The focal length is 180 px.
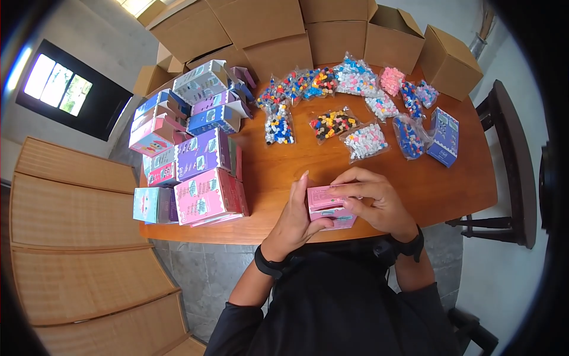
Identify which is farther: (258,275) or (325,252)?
(325,252)

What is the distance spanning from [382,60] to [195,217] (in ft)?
1.912

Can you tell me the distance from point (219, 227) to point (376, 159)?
39.7 cm

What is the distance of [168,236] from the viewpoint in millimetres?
467

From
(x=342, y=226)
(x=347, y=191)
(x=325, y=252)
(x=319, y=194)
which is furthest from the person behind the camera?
(x=325, y=252)

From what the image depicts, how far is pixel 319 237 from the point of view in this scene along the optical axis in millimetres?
370

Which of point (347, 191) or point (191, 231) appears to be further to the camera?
point (191, 231)

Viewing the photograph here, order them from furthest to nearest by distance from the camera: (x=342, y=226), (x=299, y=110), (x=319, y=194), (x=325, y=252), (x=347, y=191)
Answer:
(x=325, y=252), (x=299, y=110), (x=342, y=226), (x=319, y=194), (x=347, y=191)

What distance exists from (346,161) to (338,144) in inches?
1.62

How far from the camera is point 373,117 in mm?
357

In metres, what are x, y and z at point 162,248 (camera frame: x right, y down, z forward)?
(-1.062, 0.580, 1.418)

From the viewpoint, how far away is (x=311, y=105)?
0.410 meters

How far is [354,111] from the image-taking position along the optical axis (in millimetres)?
374

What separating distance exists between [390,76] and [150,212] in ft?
2.244

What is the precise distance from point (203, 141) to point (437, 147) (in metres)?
0.513

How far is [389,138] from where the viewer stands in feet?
1.123

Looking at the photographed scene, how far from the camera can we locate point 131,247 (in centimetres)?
111.9

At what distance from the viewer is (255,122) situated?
0.442m

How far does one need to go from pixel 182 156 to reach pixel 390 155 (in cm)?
43.9

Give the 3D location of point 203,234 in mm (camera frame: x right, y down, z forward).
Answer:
(-185, 122, 437)

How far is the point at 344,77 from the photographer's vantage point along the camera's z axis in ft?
1.137

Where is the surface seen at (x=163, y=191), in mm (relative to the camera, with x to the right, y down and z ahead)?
(-254, 10, 363)
